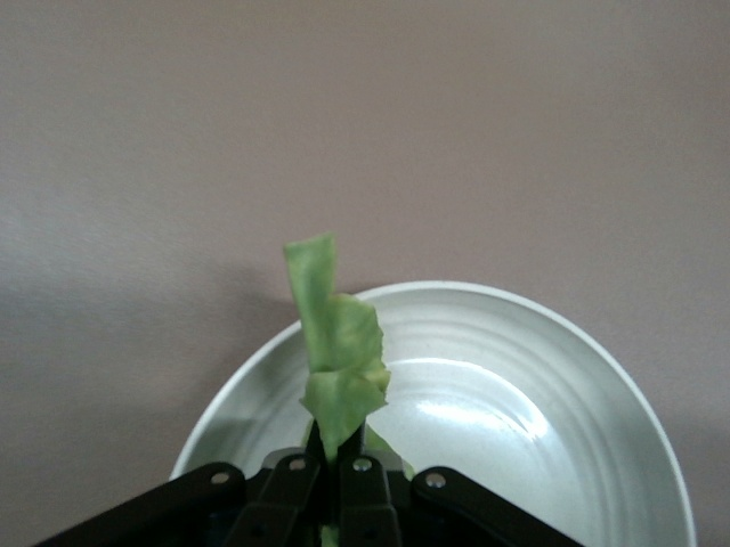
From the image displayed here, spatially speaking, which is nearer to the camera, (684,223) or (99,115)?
(99,115)

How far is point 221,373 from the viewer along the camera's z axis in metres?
0.178

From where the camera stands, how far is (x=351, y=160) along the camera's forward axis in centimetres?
19.9

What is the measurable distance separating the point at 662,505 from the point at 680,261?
11.3 centimetres

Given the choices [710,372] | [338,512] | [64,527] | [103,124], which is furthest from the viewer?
[710,372]

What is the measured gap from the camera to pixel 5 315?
170 millimetres

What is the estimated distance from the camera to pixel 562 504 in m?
0.179

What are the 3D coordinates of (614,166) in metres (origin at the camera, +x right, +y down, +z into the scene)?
(0.122, -0.055, 0.218)

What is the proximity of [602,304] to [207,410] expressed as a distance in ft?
0.585

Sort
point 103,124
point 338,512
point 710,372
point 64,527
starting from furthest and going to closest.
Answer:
point 710,372
point 103,124
point 64,527
point 338,512

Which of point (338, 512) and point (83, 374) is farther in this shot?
point (83, 374)

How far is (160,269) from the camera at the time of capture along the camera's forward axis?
7.10 inches

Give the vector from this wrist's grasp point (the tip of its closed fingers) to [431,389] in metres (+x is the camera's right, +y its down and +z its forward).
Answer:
(0.036, -0.017, 0.018)

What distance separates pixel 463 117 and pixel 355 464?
0.535 feet

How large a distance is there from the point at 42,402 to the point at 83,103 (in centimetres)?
12.3

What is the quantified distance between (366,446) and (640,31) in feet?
0.822

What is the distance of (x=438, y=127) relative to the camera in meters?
0.207

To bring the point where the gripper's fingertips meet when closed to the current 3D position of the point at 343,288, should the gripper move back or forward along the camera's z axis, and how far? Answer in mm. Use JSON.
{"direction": "forward", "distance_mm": 26}

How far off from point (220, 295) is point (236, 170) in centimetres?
5.5

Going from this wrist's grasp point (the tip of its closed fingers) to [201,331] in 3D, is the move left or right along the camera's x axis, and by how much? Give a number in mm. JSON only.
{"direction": "left", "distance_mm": 58}

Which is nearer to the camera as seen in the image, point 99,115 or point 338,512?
point 338,512

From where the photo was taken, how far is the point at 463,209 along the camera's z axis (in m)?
0.203

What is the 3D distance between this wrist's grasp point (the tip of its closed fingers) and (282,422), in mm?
27

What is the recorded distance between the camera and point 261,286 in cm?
18.5

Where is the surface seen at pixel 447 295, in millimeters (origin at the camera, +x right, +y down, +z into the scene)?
(31, 7, 176)

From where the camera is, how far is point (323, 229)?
19.2 centimetres

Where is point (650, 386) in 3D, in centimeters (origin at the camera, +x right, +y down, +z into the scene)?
(13.1, 5.1, 20.4)
